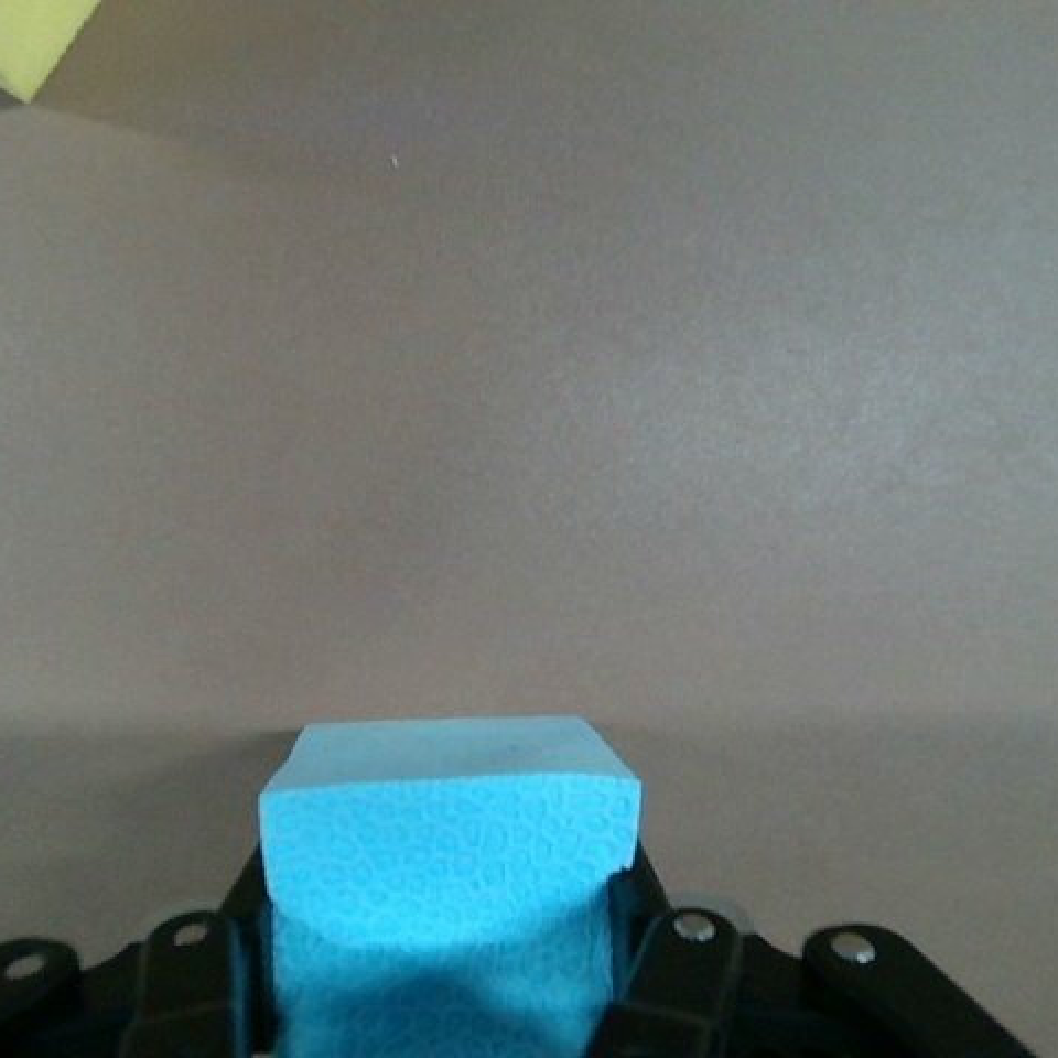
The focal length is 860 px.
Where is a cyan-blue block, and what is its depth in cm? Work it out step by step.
Position in the image: (441, 854)
Endpoints: (270, 887), (605, 887)
Span in the image = 605 - 270 = 335 px
Actual span: about 5.0 cm
Depth = focal length * actual span / span in the image = 860 * 5.0 / 335 = 12.8 cm
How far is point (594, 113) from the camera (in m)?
0.218
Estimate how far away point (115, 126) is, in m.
0.208
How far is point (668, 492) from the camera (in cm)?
21.5
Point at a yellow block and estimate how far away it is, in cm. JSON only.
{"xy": [14, 42], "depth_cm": 18.8}
